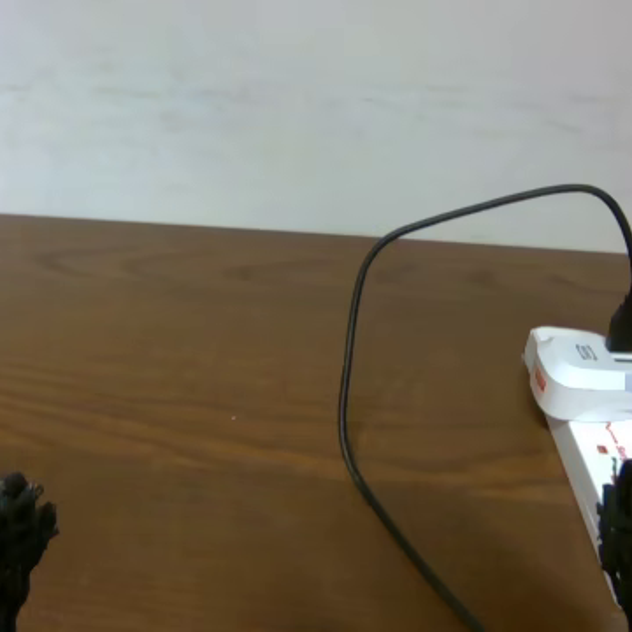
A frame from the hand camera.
L/R offset from the jaws to the white adapter at (x=599, y=388) (cm; use signs: + is right) ... 16
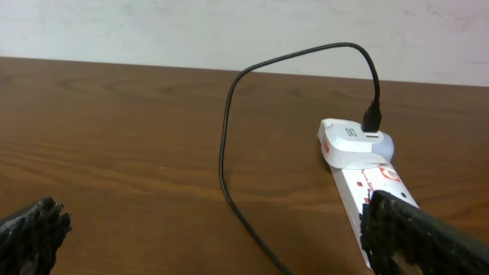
L/R offset from the jaws to the white adapter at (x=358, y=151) (cm; use signs: + is right) ... 16
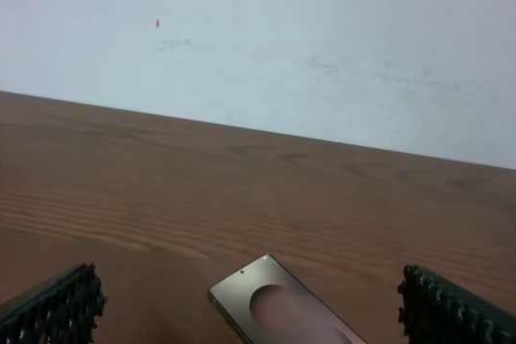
L/R offset from the jaws to the phone (cm; use signs: + is right) ... 2
